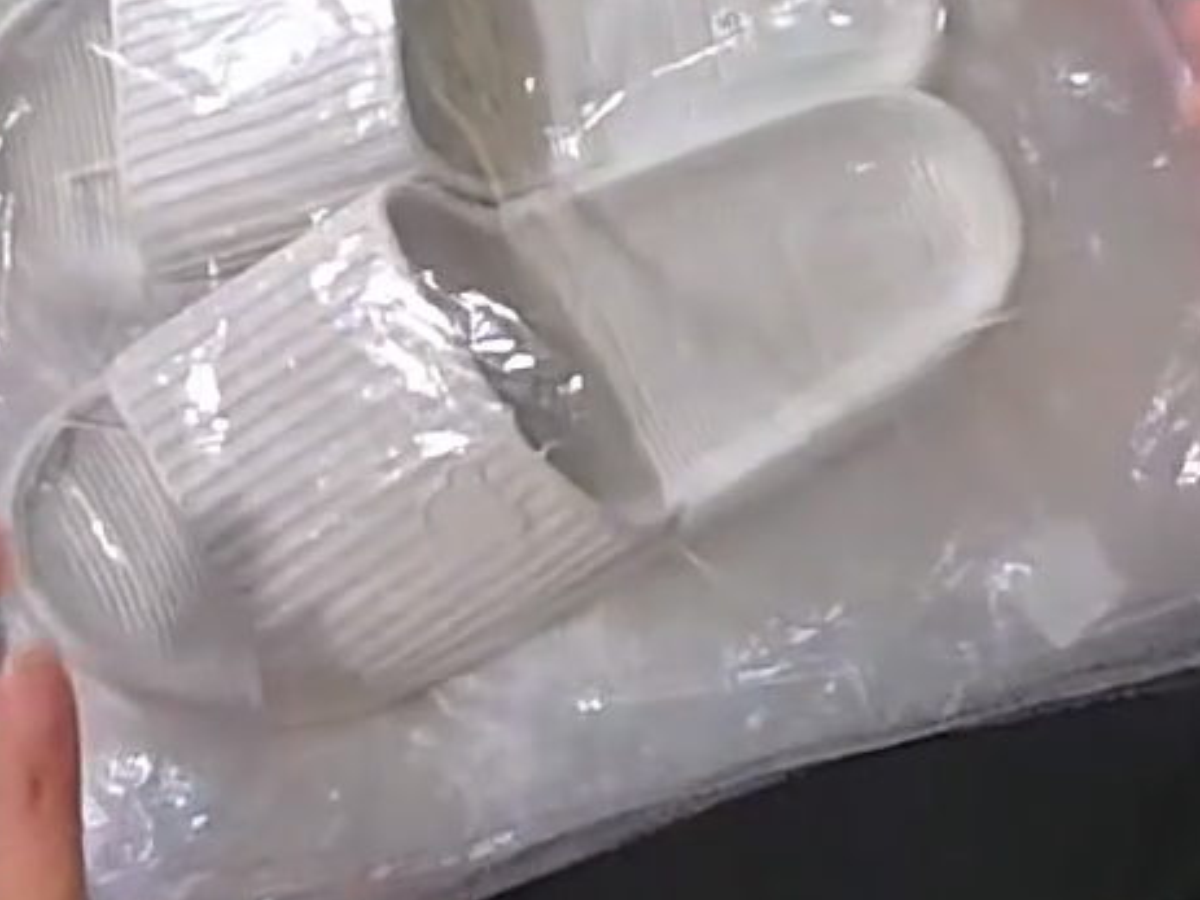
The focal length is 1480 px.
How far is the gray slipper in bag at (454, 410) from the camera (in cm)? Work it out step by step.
Edges: (68, 659), (950, 106)
Actual size ≈ 26.7 cm
Size in pixels = √((950 − 68)² + (659 − 106)²) = 1041 px
Distance from the camera = focal length × actual size ÷ size in pixels = 1480 × 26.7 ÷ 1041 = 38.0 cm
